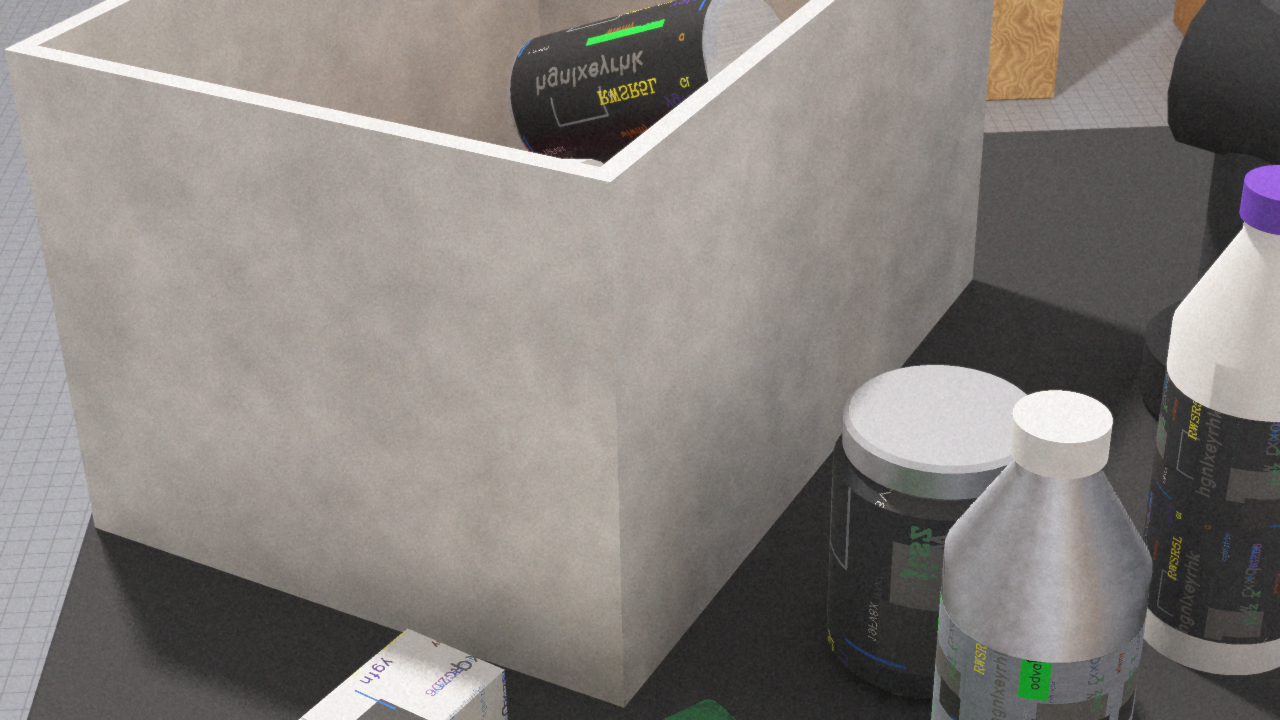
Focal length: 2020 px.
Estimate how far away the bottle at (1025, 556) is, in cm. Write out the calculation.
Actual size: about 6.4 cm
Edge pixels: (944, 551), (1151, 566)
Size in the image = sqrt((1151 - 944)^2 + (566 - 551)^2) = 208 px
Depth = focal length * actual size / size in the image = 2020 * 6.4 / 208 = 62.2 cm
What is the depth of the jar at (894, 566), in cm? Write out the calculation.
Actual size: about 12.2 cm
Edge pixels: (866, 680), (945, 365)
Size in the image = sqrt((945 - 866)^2 + (680 - 365)^2) = 325 px
Depth = focal length * actual size / size in the image = 2020 * 12.2 / 325 = 75.8 cm
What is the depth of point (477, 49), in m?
1.046
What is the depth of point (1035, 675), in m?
0.627
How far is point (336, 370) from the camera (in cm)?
75.4
